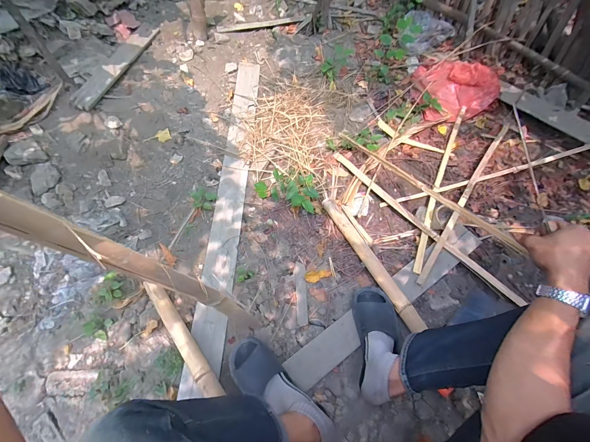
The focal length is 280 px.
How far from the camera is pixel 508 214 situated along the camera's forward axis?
3.318 feet

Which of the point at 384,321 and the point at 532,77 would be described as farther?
the point at 532,77

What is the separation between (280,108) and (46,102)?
0.979 metres

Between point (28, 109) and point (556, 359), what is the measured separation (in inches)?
69.96

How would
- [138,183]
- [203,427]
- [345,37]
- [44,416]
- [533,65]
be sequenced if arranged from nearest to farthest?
[203,427] < [44,416] < [138,183] < [533,65] < [345,37]

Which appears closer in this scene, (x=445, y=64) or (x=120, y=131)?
(x=120, y=131)

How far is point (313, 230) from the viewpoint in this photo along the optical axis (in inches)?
40.69

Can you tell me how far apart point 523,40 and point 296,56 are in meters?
1.030

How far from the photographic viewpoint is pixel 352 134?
47.79 inches

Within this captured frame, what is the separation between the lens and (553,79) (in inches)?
46.64

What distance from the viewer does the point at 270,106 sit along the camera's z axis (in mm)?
1275

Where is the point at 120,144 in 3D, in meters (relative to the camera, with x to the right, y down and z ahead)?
(-0.727, -0.318, 1.161)

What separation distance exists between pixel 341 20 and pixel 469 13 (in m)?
0.630

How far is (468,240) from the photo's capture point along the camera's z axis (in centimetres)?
94.0

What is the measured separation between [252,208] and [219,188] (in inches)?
6.36

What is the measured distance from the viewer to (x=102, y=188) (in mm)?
1096

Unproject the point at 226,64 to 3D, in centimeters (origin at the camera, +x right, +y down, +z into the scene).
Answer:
(-34.3, -78.1, 138.7)

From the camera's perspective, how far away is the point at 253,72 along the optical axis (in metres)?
1.375

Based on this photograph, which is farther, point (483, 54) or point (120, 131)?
point (483, 54)

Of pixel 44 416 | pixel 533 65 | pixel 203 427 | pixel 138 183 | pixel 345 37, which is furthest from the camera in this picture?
pixel 345 37

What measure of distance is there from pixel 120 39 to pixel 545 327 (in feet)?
5.904

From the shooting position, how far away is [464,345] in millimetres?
590

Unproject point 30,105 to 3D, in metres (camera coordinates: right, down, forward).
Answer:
(-1.109, -0.485, 1.168)
